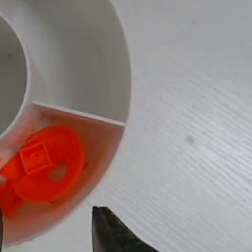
The distance separating the spot at pixel [177, 129] and the container at [112, 46] is roughly 0.103 m.
The spot at pixel [65, 198] sits 0.206 m from the camera.
From the lens, the container at [112, 46] is about 0.195 m away.
Along the camera's viewing axis, the spot at pixel [196, 76] is 0.285 m out.
